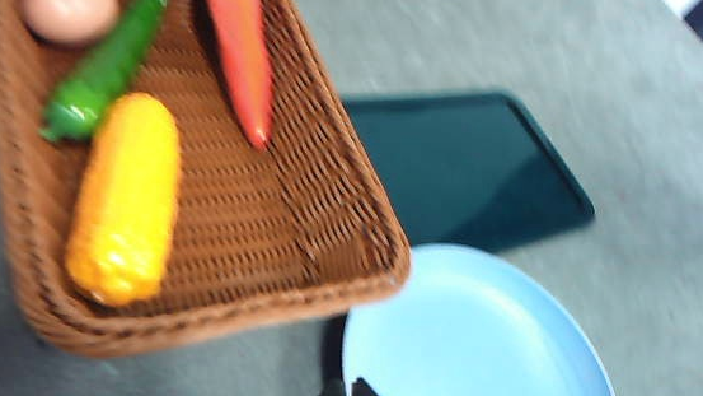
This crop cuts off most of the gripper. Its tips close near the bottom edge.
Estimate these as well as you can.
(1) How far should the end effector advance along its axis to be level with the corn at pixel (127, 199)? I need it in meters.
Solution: 0.171 m
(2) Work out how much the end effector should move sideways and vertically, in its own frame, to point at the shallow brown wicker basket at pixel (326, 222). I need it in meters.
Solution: Left by 0.016 m, down by 0.038 m
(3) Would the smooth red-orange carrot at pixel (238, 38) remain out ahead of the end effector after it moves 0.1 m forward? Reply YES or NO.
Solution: YES
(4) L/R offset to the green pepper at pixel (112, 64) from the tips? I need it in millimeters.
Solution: Left by 145 mm
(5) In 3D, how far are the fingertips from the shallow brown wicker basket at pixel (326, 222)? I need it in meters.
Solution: 0.249 m
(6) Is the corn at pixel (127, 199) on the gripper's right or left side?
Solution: Left
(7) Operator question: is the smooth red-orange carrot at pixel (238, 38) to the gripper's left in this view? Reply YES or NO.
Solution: YES
